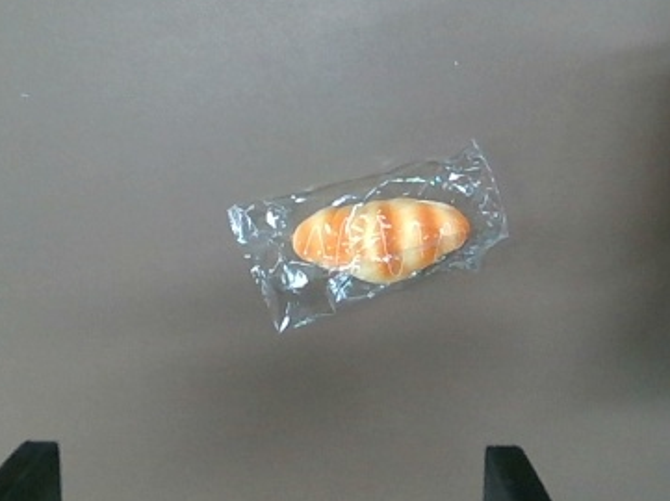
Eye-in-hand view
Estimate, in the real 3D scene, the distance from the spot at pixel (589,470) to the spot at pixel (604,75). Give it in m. 0.305 m
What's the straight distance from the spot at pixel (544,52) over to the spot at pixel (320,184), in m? 0.190 m
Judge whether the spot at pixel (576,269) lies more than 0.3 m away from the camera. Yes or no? yes
